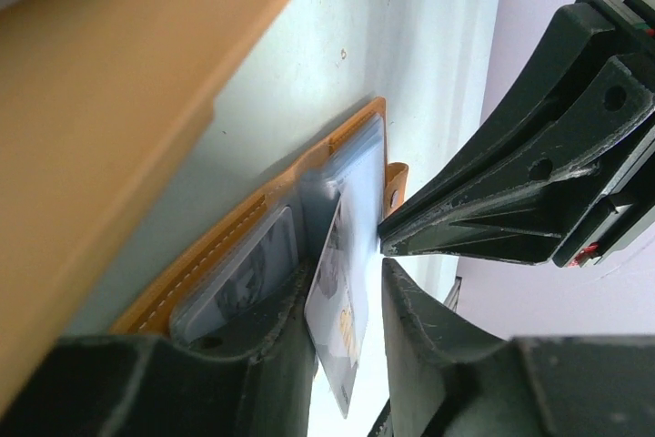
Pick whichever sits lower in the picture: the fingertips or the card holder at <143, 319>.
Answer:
The card holder at <143, 319> is lower in the picture.
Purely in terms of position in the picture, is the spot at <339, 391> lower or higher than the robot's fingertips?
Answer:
The spot at <339, 391> is lower in the picture.
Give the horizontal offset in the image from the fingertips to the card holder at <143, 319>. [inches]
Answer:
From here, 1.7 in to the left.
